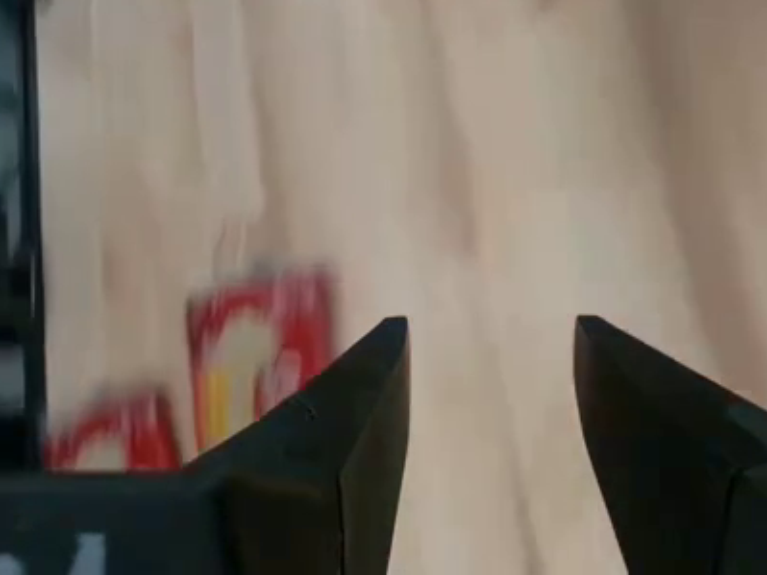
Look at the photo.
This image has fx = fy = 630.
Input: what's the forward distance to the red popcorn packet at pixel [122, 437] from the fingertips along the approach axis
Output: 9.6 in forward.
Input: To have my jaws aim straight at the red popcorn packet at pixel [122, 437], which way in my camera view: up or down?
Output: I'd say down.
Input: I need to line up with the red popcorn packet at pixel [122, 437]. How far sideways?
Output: My estimate is 8.8 in left.
